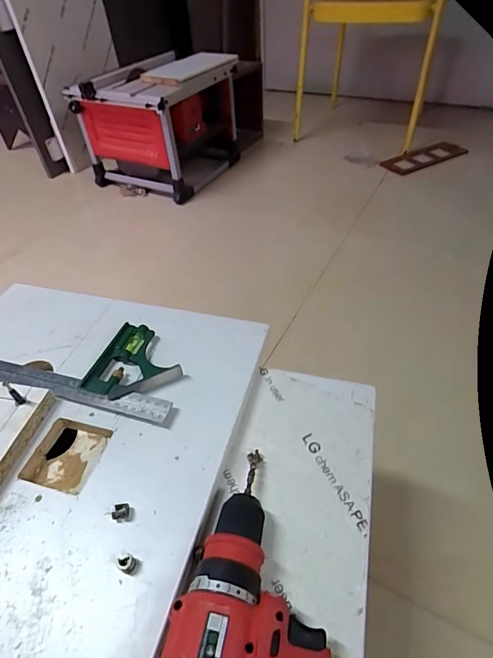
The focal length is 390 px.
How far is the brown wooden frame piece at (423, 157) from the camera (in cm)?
143.6
